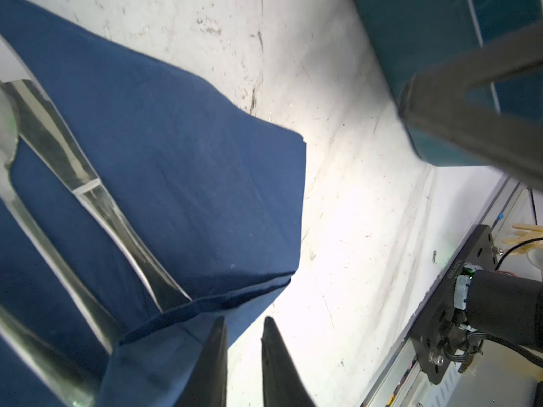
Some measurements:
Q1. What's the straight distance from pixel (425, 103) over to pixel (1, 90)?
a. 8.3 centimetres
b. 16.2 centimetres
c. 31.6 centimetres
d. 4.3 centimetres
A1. b.

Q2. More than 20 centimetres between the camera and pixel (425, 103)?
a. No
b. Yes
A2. a.

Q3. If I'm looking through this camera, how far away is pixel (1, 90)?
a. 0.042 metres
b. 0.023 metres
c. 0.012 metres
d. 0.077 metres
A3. d.

